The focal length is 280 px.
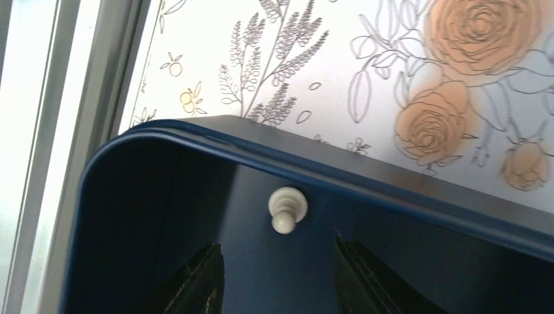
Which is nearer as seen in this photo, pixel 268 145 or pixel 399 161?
pixel 268 145

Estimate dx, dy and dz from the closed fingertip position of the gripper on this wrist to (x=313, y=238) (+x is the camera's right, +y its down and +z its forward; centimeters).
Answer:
(1.4, 0.0, 2.7)

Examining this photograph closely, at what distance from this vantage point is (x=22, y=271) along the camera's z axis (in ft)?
0.476

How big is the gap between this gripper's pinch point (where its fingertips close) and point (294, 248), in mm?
30

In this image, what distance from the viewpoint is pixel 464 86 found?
10.6 centimetres

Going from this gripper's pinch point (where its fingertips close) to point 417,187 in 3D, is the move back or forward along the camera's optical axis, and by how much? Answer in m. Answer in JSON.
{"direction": "back", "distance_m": 0.021}

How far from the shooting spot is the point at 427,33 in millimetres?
105

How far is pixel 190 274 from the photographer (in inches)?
2.78

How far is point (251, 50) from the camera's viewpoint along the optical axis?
4.51 inches

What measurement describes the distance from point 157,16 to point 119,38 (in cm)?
2.0

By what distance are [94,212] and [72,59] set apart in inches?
3.41

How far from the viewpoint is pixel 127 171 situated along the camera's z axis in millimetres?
81

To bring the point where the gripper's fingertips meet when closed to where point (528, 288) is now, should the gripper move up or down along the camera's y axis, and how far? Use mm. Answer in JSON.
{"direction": "down", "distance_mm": 19}

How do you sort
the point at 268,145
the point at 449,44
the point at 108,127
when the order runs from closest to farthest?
1. the point at 268,145
2. the point at 449,44
3. the point at 108,127

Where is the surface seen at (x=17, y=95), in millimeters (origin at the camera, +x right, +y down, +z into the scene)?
(-119, -29, 127)

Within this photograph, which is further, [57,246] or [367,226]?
[57,246]

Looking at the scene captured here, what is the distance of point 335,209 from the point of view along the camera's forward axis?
11.9cm

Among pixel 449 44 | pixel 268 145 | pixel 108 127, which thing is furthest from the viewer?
pixel 108 127

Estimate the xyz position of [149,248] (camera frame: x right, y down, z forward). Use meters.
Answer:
(-0.055, 0.038, 0.120)

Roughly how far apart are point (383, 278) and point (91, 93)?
13.7 cm

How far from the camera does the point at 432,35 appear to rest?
0.344ft

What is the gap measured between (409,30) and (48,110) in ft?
0.520

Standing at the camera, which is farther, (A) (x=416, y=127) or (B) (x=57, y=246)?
(B) (x=57, y=246)

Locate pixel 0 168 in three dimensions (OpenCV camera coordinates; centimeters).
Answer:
(-13.5, 0.4, 13.5)

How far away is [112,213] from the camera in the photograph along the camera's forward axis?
0.081 metres

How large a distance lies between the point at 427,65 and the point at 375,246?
0.249 ft

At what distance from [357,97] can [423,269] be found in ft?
0.257
